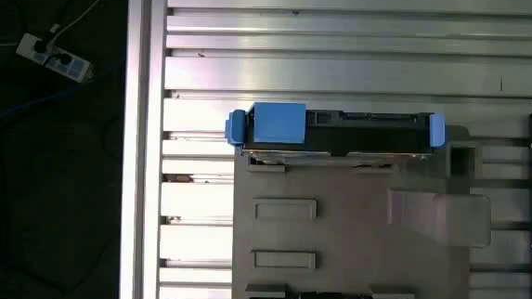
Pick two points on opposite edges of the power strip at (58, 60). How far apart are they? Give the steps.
Physical size ≈ 24.1 cm
Edges: (20, 42), (91, 75)
Size in the image = sqrt((91 - 20)^2 + (75 - 42)^2) = 78 px
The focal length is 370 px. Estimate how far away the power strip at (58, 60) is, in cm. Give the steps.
Depth = focal length * physical size / size in the image = 370 * 24.1 / 78 = 114.3 cm
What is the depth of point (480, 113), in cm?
34.8
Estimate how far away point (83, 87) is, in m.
1.167
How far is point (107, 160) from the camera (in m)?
1.162
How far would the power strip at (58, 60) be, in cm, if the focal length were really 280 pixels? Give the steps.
Depth = focal length * physical size / size in the image = 280 * 24.1 / 78 = 86.5 cm
